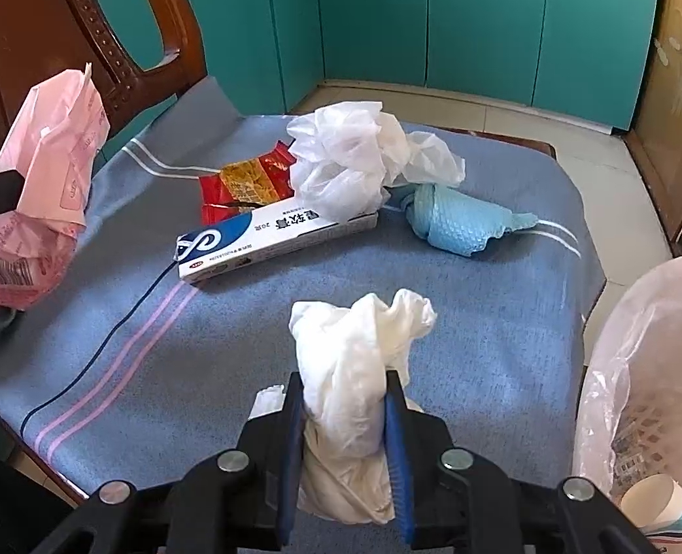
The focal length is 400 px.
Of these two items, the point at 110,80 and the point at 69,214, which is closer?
the point at 69,214

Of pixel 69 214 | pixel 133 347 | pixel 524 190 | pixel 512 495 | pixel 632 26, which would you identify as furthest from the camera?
pixel 632 26

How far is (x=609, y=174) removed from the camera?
43.25 inches

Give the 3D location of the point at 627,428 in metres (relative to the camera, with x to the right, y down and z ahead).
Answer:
(0.243, 0.128, 0.260)

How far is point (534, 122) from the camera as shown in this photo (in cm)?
133.1

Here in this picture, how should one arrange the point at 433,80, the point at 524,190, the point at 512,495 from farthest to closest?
the point at 433,80, the point at 524,190, the point at 512,495

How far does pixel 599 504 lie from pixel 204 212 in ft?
0.902

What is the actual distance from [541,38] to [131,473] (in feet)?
5.243

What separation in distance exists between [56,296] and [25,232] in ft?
0.500

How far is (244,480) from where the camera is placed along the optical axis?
7.0 centimetres

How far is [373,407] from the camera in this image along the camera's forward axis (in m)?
0.095

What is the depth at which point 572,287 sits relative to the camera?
21.9 centimetres

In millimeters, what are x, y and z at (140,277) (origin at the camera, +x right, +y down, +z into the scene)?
(-146, 0, 267)

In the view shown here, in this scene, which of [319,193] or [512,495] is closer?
[512,495]

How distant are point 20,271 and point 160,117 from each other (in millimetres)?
294

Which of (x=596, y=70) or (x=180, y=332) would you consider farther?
(x=596, y=70)

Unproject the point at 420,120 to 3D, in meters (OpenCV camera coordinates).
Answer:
(0.281, -0.556, 1.333)

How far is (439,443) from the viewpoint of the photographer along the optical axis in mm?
81

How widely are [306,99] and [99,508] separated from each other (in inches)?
63.38

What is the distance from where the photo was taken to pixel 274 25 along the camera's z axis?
1.104 m

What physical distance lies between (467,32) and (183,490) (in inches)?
61.87

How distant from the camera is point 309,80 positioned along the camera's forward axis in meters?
1.433

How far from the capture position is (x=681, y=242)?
842mm
